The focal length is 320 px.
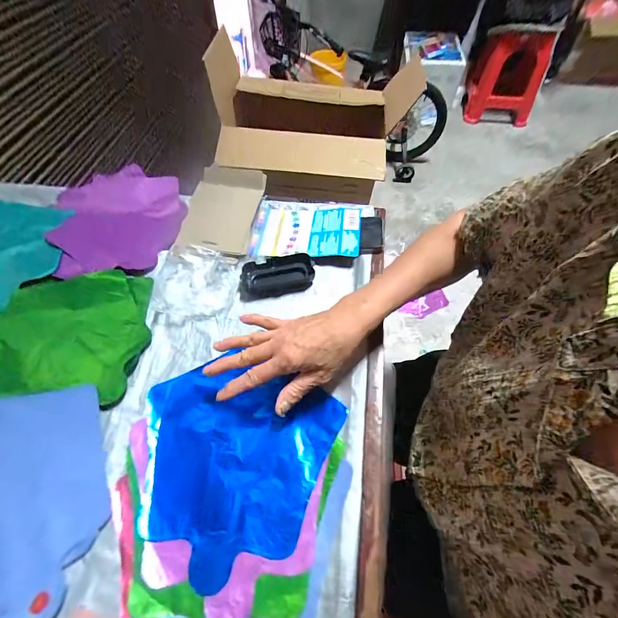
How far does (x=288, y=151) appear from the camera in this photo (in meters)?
1.154

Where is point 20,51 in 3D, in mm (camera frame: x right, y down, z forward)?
(-440, -392, 484)

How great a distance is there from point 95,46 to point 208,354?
47.9cm

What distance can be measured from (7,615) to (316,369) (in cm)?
36.2

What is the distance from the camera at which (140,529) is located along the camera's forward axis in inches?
13.03

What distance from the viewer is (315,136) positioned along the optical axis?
1.053 metres

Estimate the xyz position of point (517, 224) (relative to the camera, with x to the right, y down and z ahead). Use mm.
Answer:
(199, -81, 304)

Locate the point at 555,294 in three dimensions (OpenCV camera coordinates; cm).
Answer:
(19.0, -1.1, 24.5)

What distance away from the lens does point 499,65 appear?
1871mm

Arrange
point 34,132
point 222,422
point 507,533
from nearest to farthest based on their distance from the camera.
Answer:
point 507,533, point 222,422, point 34,132

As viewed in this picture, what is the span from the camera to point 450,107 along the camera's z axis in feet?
7.701

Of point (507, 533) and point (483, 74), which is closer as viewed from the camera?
point (507, 533)

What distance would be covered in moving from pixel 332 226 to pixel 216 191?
9.07 inches

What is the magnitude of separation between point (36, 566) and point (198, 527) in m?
0.159

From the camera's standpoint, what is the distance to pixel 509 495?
0.236 m

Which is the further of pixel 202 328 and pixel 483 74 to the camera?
pixel 483 74

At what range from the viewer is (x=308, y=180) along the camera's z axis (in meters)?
1.169

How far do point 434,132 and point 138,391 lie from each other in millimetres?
2441

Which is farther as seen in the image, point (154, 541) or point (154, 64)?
point (154, 64)

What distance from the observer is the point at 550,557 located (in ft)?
0.664

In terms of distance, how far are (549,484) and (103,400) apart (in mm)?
454

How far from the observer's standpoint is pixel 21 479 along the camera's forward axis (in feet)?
1.228

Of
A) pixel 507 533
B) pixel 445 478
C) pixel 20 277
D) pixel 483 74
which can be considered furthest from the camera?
pixel 483 74
